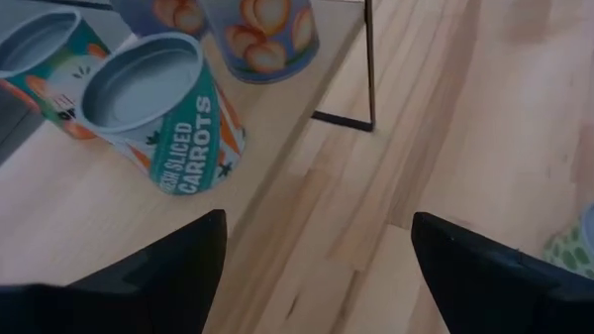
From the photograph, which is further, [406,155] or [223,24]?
[406,155]

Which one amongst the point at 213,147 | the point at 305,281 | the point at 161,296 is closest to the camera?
the point at 161,296

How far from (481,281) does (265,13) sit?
16.0cm

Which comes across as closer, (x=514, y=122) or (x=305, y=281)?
(x=305, y=281)

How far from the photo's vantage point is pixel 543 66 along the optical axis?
1.138ft

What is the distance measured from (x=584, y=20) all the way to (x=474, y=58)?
5.15 inches

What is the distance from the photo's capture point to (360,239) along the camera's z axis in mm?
288

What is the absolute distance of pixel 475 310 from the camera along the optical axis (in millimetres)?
76

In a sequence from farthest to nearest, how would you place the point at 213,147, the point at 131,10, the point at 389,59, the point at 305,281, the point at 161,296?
the point at 389,59 > the point at 305,281 > the point at 131,10 > the point at 213,147 > the point at 161,296

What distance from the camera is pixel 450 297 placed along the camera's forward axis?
3.38 inches

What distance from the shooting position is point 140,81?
0.513 feet

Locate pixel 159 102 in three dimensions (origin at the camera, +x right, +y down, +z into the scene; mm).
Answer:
(-61, -29, 144)

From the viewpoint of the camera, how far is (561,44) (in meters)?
0.358

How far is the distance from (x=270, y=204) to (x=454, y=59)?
0.275 metres

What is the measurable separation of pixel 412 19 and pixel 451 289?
436 mm

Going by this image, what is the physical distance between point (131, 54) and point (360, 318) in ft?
0.791

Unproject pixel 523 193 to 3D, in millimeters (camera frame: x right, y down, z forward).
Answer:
(199, 24, 279)

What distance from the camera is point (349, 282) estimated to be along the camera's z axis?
27.0 cm

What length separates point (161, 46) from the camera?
0.160m

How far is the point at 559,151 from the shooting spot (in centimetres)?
29.2

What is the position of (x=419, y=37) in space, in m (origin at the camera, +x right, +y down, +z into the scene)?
(0.158, -0.167, 0.414)

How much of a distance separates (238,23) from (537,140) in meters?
0.295

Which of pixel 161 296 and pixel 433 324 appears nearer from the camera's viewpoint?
pixel 161 296
